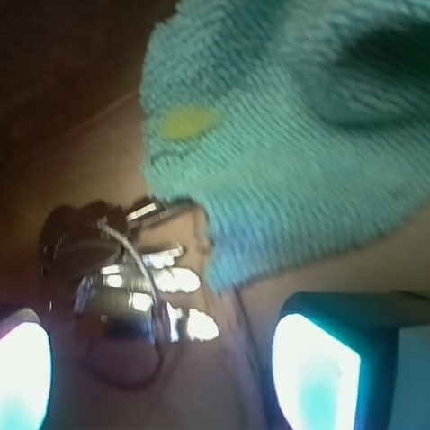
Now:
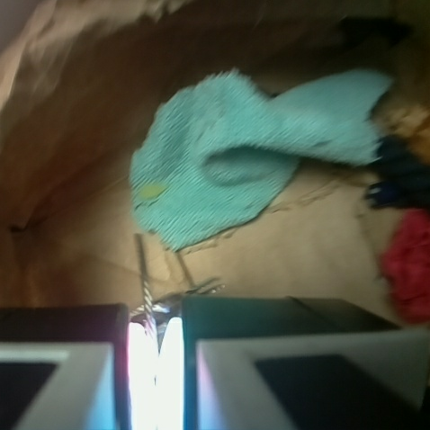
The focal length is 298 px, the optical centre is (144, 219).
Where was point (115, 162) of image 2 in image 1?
[126, 68]
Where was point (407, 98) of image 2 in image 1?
out of view
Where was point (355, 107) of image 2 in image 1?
out of view
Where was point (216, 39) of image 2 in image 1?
out of view
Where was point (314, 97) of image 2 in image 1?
out of view
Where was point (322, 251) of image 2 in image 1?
out of view
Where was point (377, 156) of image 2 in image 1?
out of view
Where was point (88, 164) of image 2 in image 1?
[76, 71]
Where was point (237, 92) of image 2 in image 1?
out of view
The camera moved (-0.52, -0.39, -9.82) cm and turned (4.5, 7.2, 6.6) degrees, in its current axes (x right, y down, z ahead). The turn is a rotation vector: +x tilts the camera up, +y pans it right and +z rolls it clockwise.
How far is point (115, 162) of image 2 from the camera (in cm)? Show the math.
Same point in image 1: (126, 68)
Lens distortion: small
With the camera's turn undone = (126, 68) rotated by (-4.5, -7.2, -6.6) degrees = (74, 99)
Parallax in y = 99 − 162 = -63 px
Pixels from centre = 99 − 219 = -120 px
Depth = (focal length × move down − pixels from centre × move ahead) ÷ parallax = (298 × (-0.39) − (-120) × (-9.82)) ÷ (-63) = (-116.22 − 1178.4) ÷ (-63) = -1294.62 ÷ (-63) = 20.5 cm
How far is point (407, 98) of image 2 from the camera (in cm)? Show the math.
Same point in image 1: out of view, so can't triangulate
Depth by eye ≈ 14.8 cm
